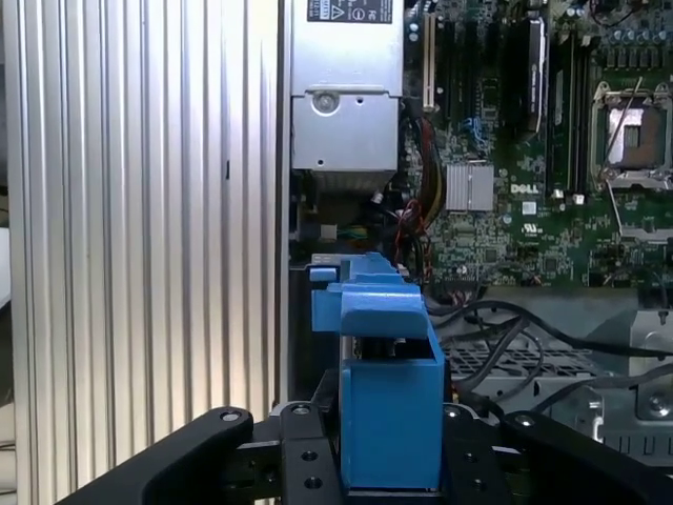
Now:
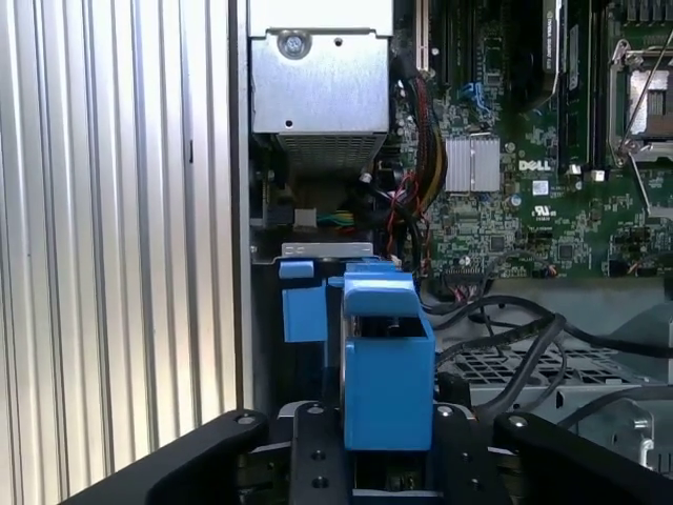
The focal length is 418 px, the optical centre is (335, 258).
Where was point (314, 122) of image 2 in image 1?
[340, 161]
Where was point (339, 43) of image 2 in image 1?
[360, 101]
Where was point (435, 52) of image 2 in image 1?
[440, 90]
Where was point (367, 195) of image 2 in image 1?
[378, 212]
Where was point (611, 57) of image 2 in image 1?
[593, 96]
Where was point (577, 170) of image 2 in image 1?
[560, 195]
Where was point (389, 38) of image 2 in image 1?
[399, 98]
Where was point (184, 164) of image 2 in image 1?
[222, 181]
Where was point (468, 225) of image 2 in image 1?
[465, 239]
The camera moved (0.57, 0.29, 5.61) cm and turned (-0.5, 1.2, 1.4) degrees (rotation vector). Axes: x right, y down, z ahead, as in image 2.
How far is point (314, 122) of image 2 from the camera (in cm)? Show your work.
In image 1: (340, 161)
Lens distortion: small
Without the rotation = (340, 161) rotated by (0.5, -1.2, -1.4) degrees = (329, 157)
Parallax in y = 157 - 122 = 35 px
Pixels from centre = 157 - 258 = -101 px
Depth = (focal length * move down - pixels from centre * move ahead) / parallax = (418 * 0.29 - (-101) * 5.61) / 35 = (121.22 - (-566.61)) / 35 = 687.83 / 35 = 19.7 cm
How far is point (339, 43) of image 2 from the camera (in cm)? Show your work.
In image 1: (360, 101)
Lens distortion: small
Without the rotation = (360, 101) rotated by (0.5, -1.2, -1.4) degrees = (347, 97)
Parallax in y = 97 - 43 = 54 px
Pixels from centre = 97 - 258 = -161 px
Depth = (focal length * move down - pixels from centre * move ahead) / parallax = (418 * 0.29 - (-161) * 5.61) / 54 = (121.22 - (-903.21)) / 54 = 1024.43 / 54 = 19.0 cm
